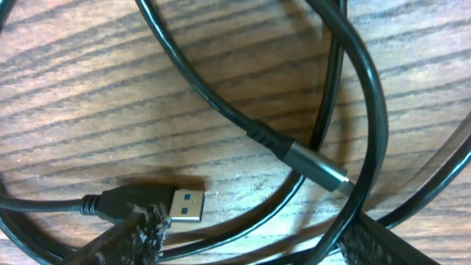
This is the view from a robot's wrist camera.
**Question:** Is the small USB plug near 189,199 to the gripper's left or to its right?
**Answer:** Left

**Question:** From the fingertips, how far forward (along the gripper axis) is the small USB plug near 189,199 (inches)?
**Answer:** Roughly 0.5 in

